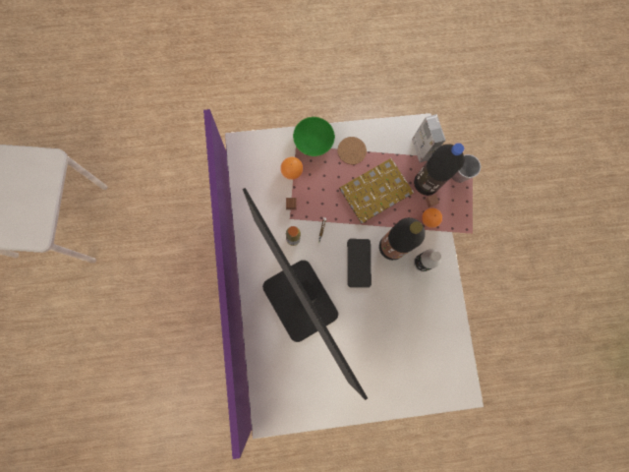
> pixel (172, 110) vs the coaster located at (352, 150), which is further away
Farther: pixel (172, 110)
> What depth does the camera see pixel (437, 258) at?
4.5 feet or so.
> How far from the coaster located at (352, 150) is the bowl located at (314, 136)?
Best guess: 0.5 feet.
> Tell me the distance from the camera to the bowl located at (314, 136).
Close to 5.2 feet.
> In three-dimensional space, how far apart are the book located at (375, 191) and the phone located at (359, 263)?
Estimated: 0.8 feet.
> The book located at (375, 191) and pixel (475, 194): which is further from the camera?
Pixel (475, 194) is further away.
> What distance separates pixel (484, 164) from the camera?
It's 8.3 feet away.
